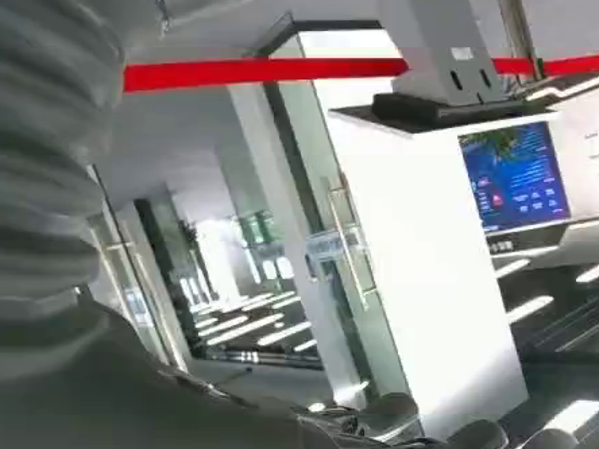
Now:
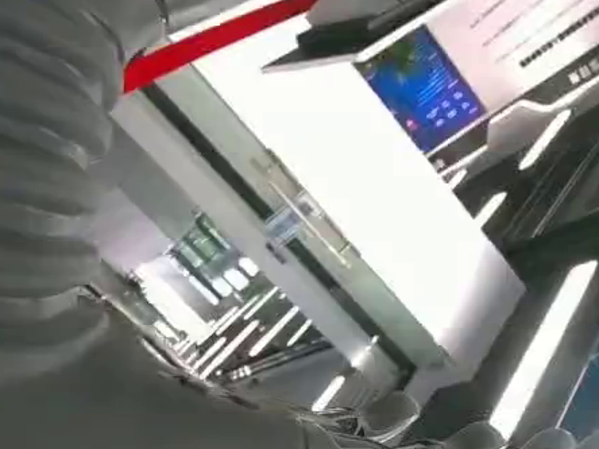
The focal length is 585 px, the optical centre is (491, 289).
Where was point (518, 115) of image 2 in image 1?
[597, 232]
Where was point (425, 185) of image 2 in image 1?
[470, 265]
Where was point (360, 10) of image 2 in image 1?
[443, 95]
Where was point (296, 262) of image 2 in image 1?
[324, 281]
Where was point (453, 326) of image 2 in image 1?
[440, 406]
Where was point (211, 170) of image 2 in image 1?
[288, 170]
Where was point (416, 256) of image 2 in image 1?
[434, 325]
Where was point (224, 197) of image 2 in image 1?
[289, 198]
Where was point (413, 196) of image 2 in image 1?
[455, 271]
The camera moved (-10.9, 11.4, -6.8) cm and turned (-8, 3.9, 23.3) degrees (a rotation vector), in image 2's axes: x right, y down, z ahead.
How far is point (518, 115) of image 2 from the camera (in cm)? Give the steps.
In image 1: (597, 232)
Lens distortion: small
Without the rotation = (597, 232) rotated by (8, -3.9, -23.3) degrees = (511, 120)
Shift in x = 511 - 518 = -7 px, too small to triangulate
Depth ≈ 883.8 cm
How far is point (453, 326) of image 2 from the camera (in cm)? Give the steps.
In image 1: (440, 406)
Lens distortion: small
Without the rotation = (440, 406) rotated by (8, -3.9, -23.3) degrees = (436, 344)
Shift in y = 344 - 326 = 18 px
Pixels from centre = 344 - 289 = 55 px
Depth = (focal length * move down - pixels from centre * move ahead) / shift = (585 * 11.4 - 55 * (-6.8)) / 18 = (6669 - (-374)) / 18 = 7043 / 18 = 391.3 cm
